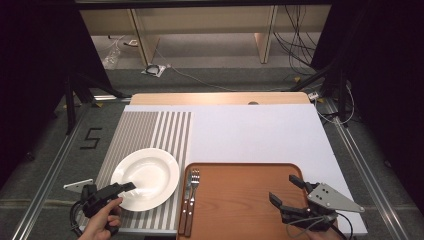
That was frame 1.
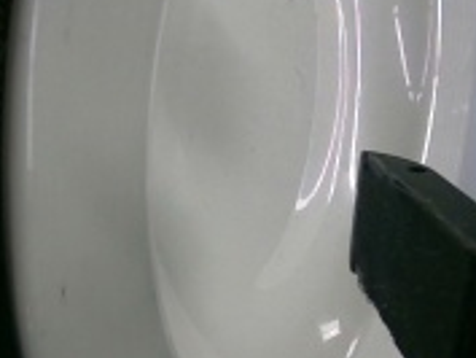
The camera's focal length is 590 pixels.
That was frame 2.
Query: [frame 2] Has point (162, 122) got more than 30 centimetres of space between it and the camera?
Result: No.
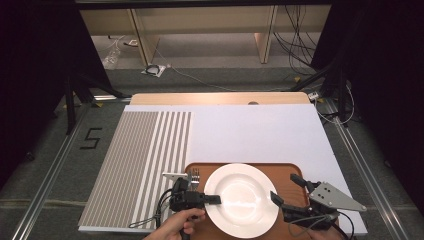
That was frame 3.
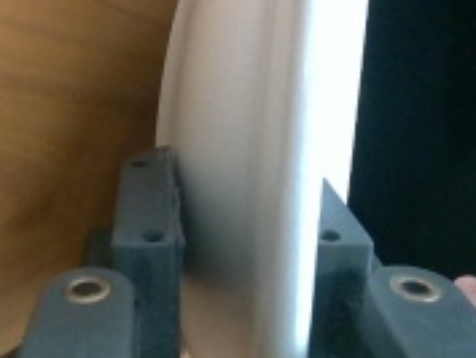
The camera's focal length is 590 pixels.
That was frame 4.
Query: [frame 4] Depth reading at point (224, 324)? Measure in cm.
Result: 9.4 centimetres.
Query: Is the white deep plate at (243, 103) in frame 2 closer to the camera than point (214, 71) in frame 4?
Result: No.
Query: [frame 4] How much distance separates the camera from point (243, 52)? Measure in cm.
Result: 8.7 centimetres.
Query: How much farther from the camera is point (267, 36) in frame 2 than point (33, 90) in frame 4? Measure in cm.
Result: 3.8 centimetres.
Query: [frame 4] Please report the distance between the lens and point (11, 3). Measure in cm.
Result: 10.5 centimetres.
